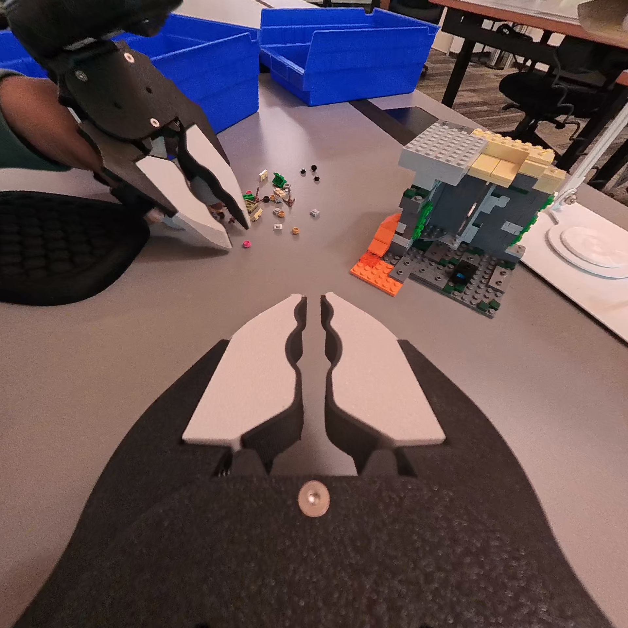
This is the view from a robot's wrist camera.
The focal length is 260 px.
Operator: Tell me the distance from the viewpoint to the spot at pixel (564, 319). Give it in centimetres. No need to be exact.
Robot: 24
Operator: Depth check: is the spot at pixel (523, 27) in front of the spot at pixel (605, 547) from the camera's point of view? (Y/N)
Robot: N
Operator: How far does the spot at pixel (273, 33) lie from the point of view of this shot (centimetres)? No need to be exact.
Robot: 54
